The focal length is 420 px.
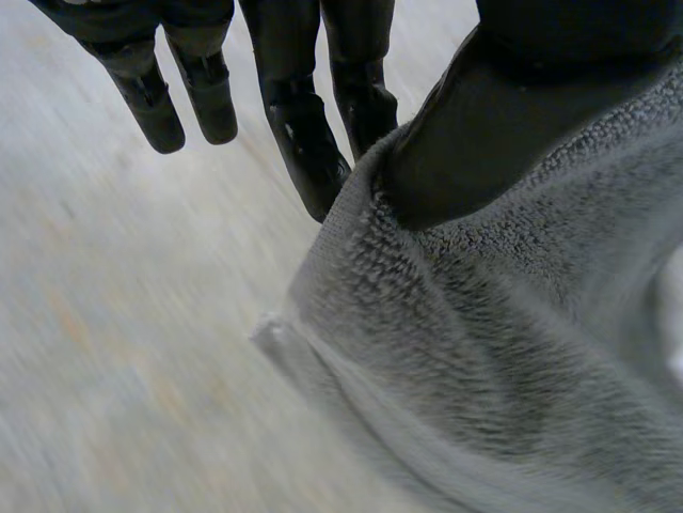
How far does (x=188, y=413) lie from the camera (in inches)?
20.57

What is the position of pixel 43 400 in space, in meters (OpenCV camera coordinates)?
(-0.367, 0.172, 0.509)

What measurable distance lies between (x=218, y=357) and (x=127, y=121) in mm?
360

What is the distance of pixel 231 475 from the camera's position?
507mm

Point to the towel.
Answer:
(512, 354)

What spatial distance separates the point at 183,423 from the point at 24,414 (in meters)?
0.19

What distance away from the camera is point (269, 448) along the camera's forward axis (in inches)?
20.58

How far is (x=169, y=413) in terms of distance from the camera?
0.52 metres

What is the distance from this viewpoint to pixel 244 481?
0.51 m

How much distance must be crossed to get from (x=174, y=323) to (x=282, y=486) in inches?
9.73

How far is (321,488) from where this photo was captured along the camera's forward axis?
517mm

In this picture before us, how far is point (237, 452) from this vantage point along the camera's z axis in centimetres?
51.6

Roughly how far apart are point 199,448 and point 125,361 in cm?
14.4

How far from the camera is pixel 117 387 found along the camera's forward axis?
520 mm

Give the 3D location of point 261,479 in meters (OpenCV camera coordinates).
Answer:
(-0.099, 0.269, 0.511)
